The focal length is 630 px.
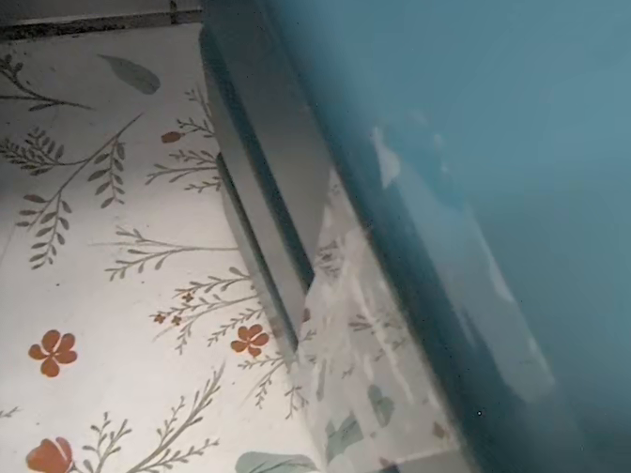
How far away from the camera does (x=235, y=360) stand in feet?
1.02

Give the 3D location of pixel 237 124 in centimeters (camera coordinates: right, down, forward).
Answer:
(-2.0, -3.0, 19.3)

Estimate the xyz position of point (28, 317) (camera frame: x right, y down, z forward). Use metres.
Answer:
(-0.110, 0.030, 0.316)

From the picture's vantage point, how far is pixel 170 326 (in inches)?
12.39

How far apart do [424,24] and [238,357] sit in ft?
0.74

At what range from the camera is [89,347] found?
31.2cm

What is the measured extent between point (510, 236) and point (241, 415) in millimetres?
227

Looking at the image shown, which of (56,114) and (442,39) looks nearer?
(442,39)

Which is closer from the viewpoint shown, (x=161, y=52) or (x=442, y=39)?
(x=442, y=39)

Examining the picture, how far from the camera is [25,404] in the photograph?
30.5cm

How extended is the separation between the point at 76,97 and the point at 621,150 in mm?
299

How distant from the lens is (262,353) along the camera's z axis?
31.2 cm

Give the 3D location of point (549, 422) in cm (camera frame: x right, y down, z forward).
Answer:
(3.1, 2.3, 8.0)

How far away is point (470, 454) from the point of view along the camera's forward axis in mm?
86

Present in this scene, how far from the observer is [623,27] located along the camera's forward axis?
11.2 centimetres

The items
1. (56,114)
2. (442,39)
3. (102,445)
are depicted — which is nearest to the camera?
(442,39)

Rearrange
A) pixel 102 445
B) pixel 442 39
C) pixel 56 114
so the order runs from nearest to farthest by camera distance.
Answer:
pixel 442 39 < pixel 102 445 < pixel 56 114

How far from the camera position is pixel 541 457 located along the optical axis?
7.9 cm

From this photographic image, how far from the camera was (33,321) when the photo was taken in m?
0.32

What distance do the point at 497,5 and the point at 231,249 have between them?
0.23 m
